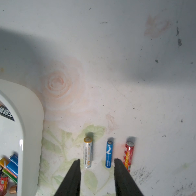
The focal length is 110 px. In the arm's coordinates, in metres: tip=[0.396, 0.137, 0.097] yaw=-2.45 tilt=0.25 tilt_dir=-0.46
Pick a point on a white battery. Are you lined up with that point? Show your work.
White battery: pixel (87, 152)
Going straight down, the gripper lands at: (100, 121)
Gap right in the image ≈ -0.018 m
Gap up in the image ≈ -0.046 m
Image right, in the arm's axes = (cos(yaw), sin(yaw)) = (cos(-2.45), sin(-2.45)) = (-0.770, -0.638)
Image up, in the arm's axes = (-sin(yaw), cos(yaw)) = (0.638, -0.770)
Move = gap right * image right + gap up * image up = -0.018 * (-0.770, -0.638) + (-0.046) * (0.638, -0.770) = (-0.015, 0.047) m
Goal = tip + move = (0.396, 0.137) + (-0.015, 0.047) = (0.381, 0.184) m
Length of the move = sqrt((-0.015)^2 + 0.047^2) = 0.049 m
Lined up (within 0.02 m)? 0.049 >= 0.02, so no
